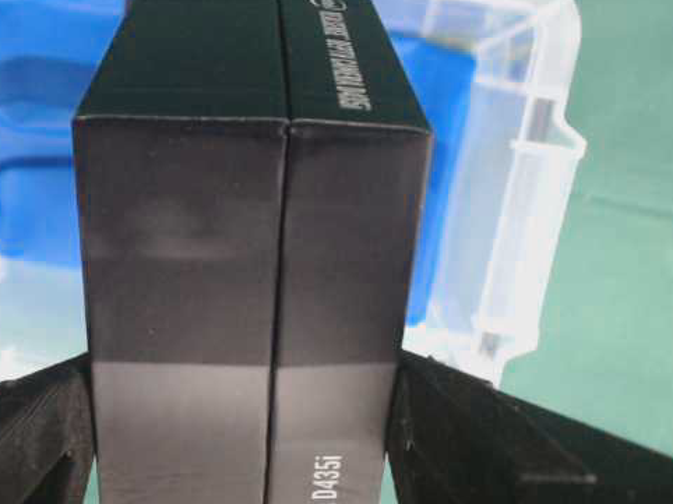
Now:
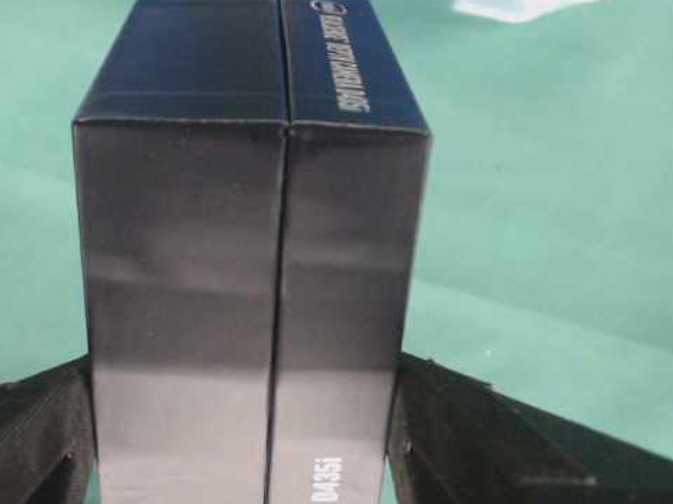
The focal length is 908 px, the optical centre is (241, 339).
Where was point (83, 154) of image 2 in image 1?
moved
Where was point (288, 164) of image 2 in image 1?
moved
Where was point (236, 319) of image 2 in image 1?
moved
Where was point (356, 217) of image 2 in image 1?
moved
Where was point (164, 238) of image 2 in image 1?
moved
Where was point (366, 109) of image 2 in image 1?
moved
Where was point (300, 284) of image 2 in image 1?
moved
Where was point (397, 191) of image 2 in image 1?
moved
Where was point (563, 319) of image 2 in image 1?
out of view
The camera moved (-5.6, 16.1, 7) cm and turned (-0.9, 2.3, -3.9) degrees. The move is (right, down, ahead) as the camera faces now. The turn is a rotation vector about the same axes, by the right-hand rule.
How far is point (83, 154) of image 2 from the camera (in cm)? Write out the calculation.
In image 1: it moved, so can't triangulate
Depth by eye ≈ 12.1 cm
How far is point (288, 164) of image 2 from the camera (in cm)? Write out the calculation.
In image 1: it moved, so can't triangulate
Depth by eye ≈ 12.5 cm
